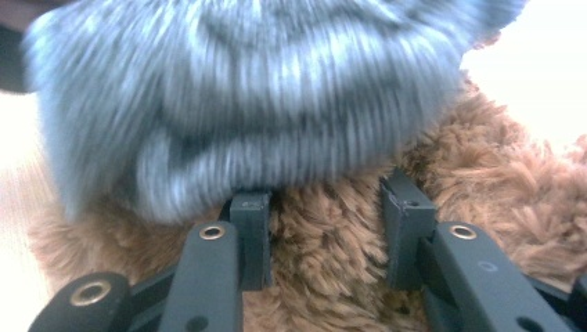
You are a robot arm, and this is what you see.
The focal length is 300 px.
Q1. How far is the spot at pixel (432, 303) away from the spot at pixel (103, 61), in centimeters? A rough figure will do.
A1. Around 11 cm

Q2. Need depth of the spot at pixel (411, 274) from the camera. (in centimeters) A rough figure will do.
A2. Around 8 cm

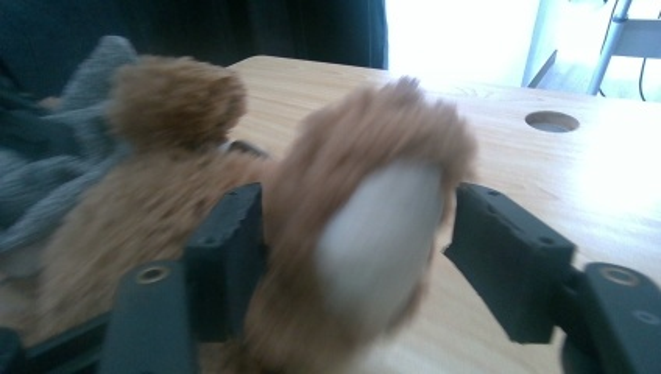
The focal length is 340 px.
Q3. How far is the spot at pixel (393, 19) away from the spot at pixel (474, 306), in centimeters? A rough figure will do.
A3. Around 177 cm

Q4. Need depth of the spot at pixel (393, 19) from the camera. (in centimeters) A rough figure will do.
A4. Around 170 cm

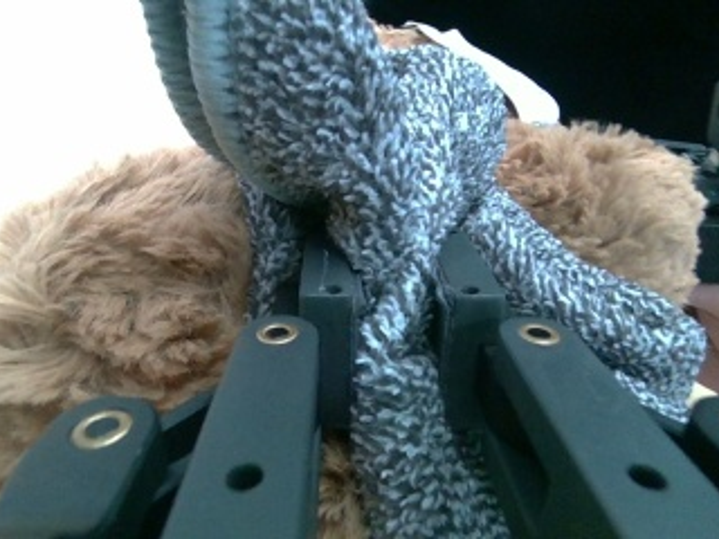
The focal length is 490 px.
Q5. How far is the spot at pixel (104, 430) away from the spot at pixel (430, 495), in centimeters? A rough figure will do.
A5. Around 5 cm

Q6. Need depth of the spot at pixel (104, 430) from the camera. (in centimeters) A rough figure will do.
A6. Around 6 cm

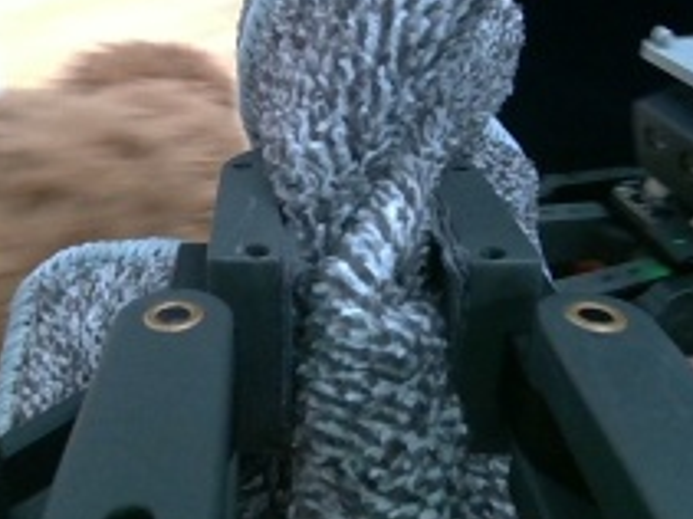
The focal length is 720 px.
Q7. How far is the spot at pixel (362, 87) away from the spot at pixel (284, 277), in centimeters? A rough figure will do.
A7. Around 3 cm

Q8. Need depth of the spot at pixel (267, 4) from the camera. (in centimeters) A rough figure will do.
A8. Around 9 cm

